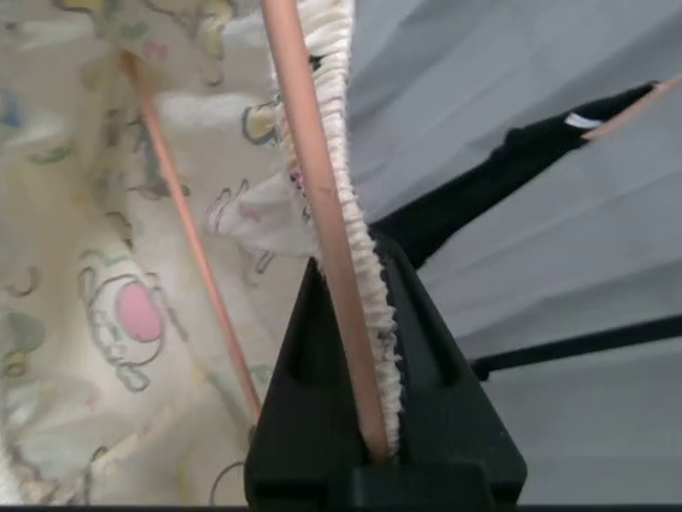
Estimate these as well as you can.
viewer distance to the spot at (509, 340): 129 cm
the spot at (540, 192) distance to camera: 120 cm
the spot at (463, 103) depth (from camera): 132 cm
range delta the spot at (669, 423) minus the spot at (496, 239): -29 cm
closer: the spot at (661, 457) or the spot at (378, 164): the spot at (661, 457)
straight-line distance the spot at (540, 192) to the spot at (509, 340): 41 cm
